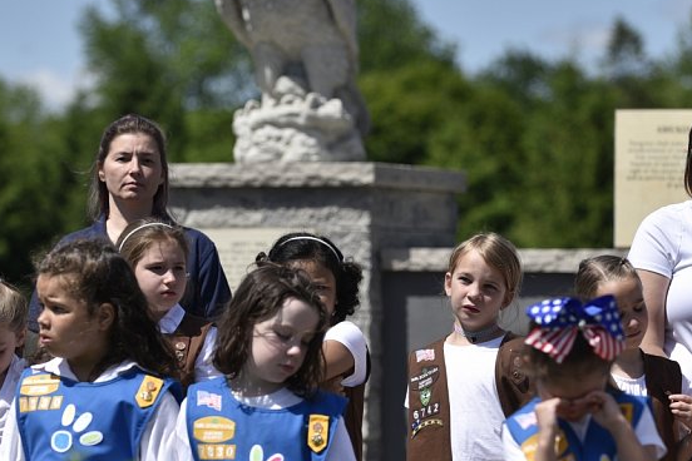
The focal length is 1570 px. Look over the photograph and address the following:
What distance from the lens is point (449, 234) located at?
1094cm

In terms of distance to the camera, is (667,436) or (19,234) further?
(19,234)

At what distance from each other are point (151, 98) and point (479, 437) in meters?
51.7

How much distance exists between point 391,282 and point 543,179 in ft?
90.5

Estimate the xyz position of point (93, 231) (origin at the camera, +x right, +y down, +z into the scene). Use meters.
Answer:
(-0.93, 0.00, 5.82)

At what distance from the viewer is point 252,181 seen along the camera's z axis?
32.7 ft

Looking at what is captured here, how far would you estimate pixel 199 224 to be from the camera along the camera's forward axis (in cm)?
1011

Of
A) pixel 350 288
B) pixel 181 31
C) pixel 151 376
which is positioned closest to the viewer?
pixel 151 376

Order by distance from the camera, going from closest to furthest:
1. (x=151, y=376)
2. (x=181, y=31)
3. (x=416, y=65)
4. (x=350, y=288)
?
(x=151, y=376)
(x=350, y=288)
(x=416, y=65)
(x=181, y=31)

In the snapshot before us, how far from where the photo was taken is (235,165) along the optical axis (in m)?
10.1

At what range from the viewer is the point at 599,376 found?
422 centimetres

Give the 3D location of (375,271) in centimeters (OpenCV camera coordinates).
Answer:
(18, 25, 968)

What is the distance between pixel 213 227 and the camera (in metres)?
10.1

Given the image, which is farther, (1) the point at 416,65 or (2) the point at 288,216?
(1) the point at 416,65

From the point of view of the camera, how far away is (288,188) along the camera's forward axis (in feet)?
32.6

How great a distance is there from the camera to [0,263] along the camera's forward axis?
1771 inches

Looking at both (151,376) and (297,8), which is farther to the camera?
(297,8)

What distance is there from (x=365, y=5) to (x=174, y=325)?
6140cm

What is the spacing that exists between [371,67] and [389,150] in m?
18.8

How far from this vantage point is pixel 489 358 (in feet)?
18.0

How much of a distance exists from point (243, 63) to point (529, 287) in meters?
54.0

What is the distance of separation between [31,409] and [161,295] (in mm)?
757

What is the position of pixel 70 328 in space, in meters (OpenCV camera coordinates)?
(-0.83, 0.30, 4.77)
